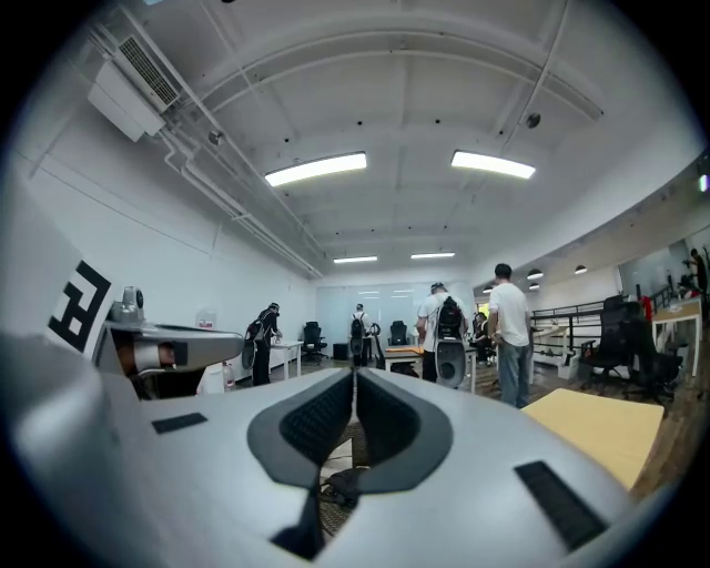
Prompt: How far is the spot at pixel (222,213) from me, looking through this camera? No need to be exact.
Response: Approx. 2.3 meters

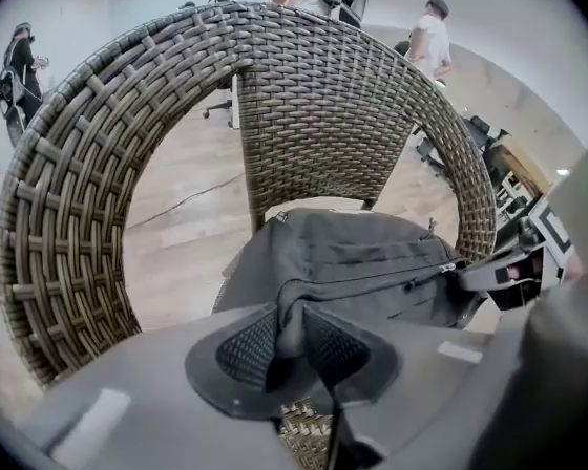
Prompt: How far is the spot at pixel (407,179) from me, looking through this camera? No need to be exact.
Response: Approx. 1.4 meters

